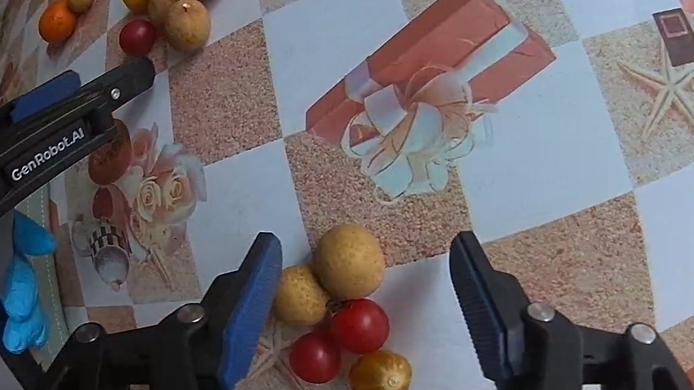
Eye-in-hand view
Edge to edge, the round tan fruit @ (348, 259) spans 26 mm.
The red tomato @ (361, 325) lies at roughly 123 mm from the camera.
From the round tan fruit @ (348, 259) to the red tomato @ (361, 325) it is 26 mm.
Measured from the camera, the round tan fruit @ (348, 259) is 123 mm away.
